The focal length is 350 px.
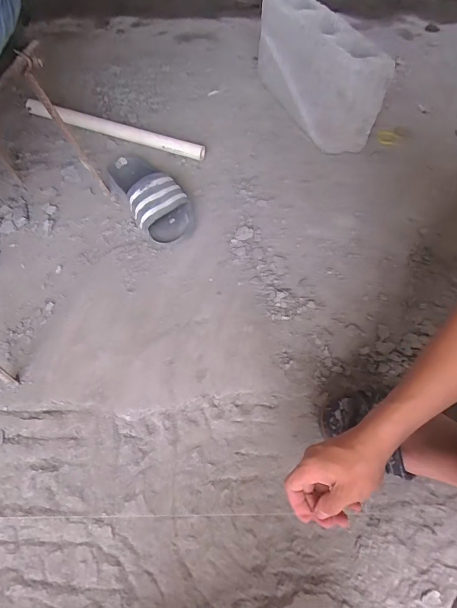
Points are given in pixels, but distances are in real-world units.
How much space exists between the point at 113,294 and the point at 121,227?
0.504 ft

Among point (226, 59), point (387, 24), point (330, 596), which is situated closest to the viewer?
point (330, 596)

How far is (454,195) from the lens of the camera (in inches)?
30.89

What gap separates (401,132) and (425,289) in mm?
472

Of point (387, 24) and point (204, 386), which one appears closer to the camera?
point (204, 386)

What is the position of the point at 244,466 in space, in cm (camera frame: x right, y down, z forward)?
(2.3, 22.9, 48.3)

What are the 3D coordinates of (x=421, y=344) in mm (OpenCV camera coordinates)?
(322, 67, 573)

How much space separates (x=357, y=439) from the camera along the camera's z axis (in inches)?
14.08

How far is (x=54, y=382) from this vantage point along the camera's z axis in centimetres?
53.4

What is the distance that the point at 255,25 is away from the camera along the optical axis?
44.71 inches

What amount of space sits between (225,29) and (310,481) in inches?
50.81

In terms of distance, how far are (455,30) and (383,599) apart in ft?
5.140

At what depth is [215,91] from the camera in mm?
941

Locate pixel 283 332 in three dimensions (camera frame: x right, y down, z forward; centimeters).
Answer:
(9.4, 4.8, 58.7)

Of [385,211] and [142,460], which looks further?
[385,211]

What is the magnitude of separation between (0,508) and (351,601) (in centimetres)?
45.3

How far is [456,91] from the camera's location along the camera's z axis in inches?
37.75

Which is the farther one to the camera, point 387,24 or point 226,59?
point 387,24

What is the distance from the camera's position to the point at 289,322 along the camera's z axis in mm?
595

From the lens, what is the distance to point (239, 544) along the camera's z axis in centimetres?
43.5

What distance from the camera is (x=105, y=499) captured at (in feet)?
1.505

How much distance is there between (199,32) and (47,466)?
3.958 feet

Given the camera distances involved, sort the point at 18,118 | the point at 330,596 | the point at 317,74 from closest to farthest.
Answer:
the point at 330,596, the point at 317,74, the point at 18,118
